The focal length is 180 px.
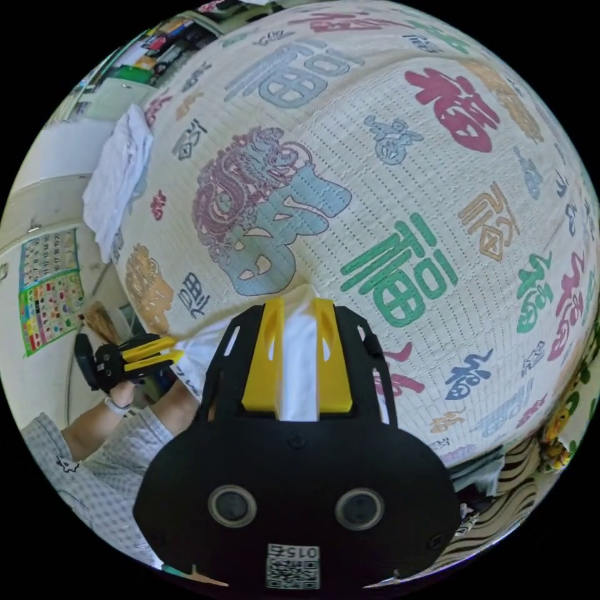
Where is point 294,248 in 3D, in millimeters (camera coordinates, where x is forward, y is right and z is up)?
(194, -8, 65)

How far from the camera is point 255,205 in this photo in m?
0.192

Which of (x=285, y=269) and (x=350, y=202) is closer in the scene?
(x=350, y=202)

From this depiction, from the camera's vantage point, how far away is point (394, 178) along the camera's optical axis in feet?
0.454

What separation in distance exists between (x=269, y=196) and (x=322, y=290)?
5.00 inches

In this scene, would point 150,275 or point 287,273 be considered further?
point 150,275

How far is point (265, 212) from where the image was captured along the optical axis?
0.191 metres

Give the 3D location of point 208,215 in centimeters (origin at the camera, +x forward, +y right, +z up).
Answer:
(21.6, -13.4, 13.0)

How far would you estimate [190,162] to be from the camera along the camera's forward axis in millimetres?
197

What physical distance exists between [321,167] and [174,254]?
279 millimetres

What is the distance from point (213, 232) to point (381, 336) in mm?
260

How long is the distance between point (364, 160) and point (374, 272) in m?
0.121

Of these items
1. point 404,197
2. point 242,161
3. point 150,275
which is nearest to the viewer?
point 404,197

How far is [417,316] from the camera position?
172 mm

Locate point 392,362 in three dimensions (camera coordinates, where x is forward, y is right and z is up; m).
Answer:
(0.195, 0.113, -0.070)

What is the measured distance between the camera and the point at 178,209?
0.755 ft

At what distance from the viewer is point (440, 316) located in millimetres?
162

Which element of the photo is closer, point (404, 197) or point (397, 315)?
point (404, 197)

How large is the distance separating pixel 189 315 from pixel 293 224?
25.1 centimetres

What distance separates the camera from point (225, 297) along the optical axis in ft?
0.812

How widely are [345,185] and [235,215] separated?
140 mm

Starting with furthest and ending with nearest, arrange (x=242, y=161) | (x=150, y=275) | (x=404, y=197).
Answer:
(x=150, y=275), (x=242, y=161), (x=404, y=197)

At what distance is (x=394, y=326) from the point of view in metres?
0.184
